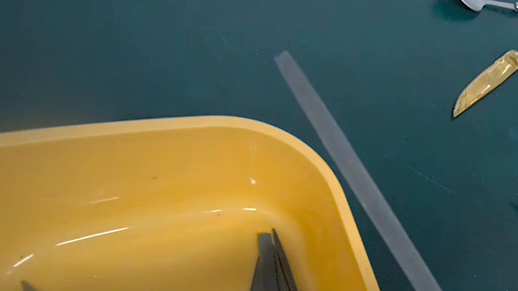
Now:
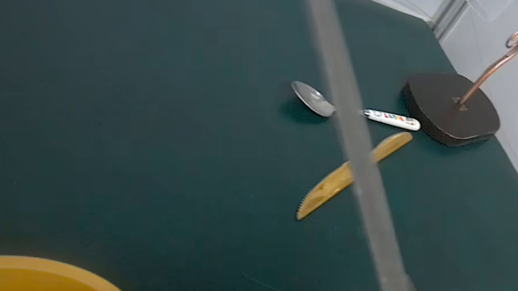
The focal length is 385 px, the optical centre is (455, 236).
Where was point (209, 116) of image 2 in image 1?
[371, 12]
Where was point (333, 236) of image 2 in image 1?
[487, 136]
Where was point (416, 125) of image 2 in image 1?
out of view
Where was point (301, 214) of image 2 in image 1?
[456, 112]
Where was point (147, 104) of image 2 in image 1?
[320, 1]
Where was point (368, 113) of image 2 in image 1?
out of view
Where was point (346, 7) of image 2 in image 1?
out of view
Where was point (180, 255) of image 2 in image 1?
[355, 144]
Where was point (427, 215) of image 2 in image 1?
out of view
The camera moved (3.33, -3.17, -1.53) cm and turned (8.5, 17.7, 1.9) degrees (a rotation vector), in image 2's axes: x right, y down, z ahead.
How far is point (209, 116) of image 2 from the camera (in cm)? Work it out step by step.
In image 1: (371, 12)
Lens distortion: small, but non-square pixels can throw off triangulation
Estimated depth ~ 32.9 cm
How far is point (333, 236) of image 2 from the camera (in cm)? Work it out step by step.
In image 1: (487, 136)
Lens distortion: small, but non-square pixels can throw off triangulation
Estimated depth ~ 35.4 cm
